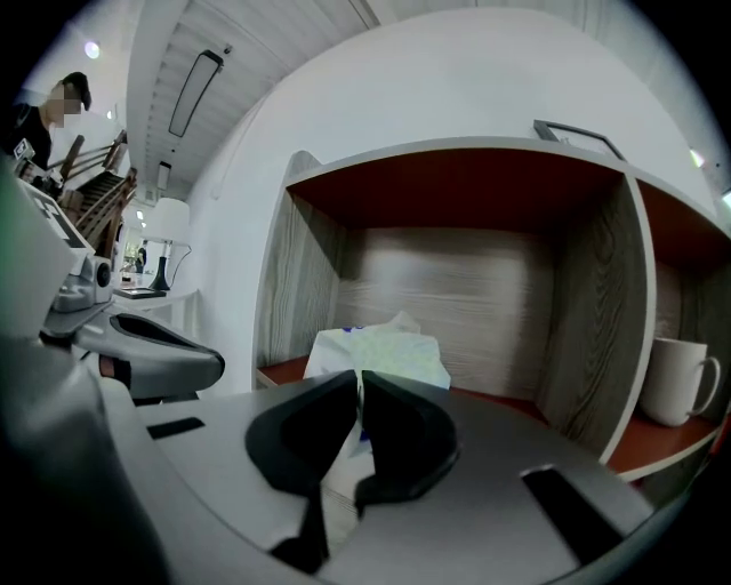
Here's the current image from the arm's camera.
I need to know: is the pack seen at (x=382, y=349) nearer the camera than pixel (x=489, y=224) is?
yes
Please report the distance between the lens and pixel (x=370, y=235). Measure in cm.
26.1
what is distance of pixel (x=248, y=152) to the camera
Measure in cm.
62.4
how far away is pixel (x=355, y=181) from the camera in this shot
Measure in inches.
5.8
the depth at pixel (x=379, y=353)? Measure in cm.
12.3
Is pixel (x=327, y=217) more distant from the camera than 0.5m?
no
